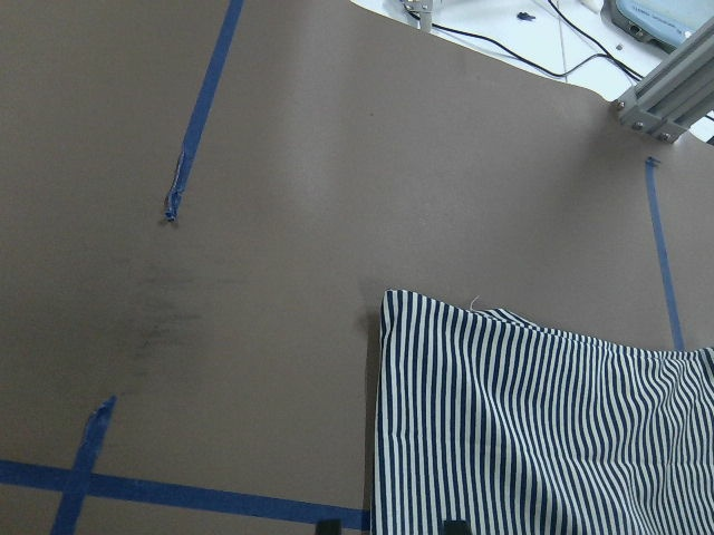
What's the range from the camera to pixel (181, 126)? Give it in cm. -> 34.5
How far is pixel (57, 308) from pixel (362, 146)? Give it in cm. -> 22.8
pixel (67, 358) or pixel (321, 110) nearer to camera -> pixel (67, 358)
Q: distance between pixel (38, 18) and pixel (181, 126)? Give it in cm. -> 11.9
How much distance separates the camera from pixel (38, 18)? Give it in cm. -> 34.2
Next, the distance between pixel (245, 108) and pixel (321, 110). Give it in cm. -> 5.7
